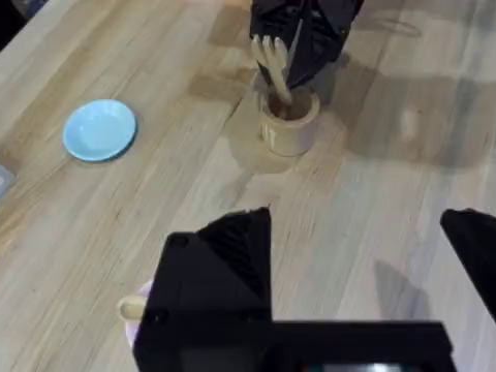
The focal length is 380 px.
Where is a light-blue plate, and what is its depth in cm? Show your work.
Position in the image: (101, 124)
Edge pixels: (63, 130), (135, 130)
Apparent size = 135 − 63 = 72 px
Physical size ≈ 8.0 cm
Depth = focal length × physical size ÷ apparent size = 380 × 8.0 ÷ 72 = 42.2 cm
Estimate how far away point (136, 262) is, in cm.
36.2
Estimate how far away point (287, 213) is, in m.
0.381
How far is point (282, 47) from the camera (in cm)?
32.1
